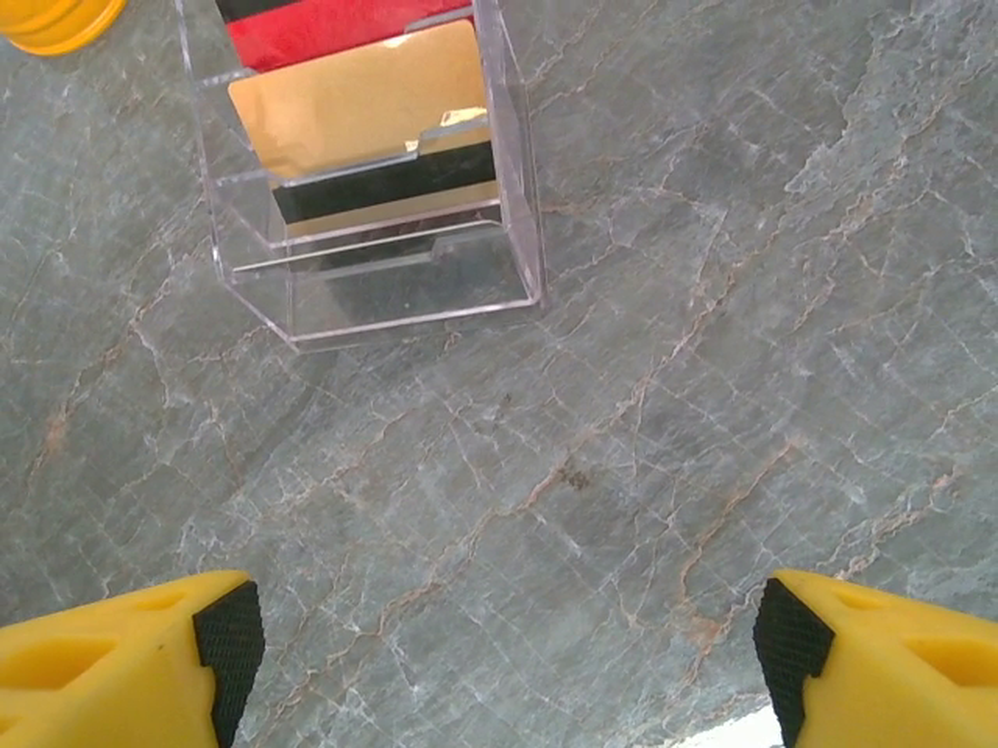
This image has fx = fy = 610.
- Is the gripper located left or right of the red card at pixel <275, 31> in the camera view?
- Right
- gripper goes 20 in forward, fingertips past the red card at pixel <275, 31>?
- Yes
- Is the tan credit card at pixel <359, 105> located at a straight-line distance of at most 8.8 in from the gripper's fingertips?
- Yes
- Down or up — which way should the gripper shift in the frame to approach the red card at pixel <275, 31>?
- Up
